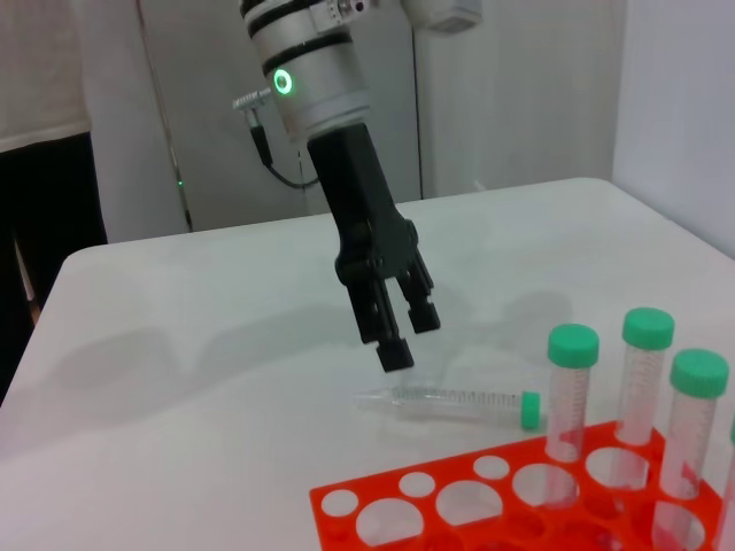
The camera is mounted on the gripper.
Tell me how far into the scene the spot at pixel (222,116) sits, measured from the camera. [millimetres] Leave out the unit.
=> 2019
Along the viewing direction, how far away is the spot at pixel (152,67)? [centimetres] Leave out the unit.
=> 188.8
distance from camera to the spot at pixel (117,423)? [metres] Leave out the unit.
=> 0.475
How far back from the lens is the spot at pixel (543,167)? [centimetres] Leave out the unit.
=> 121.9
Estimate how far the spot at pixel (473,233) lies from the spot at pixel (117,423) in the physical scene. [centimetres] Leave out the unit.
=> 39.9
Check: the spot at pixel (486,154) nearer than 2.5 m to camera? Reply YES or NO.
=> YES.
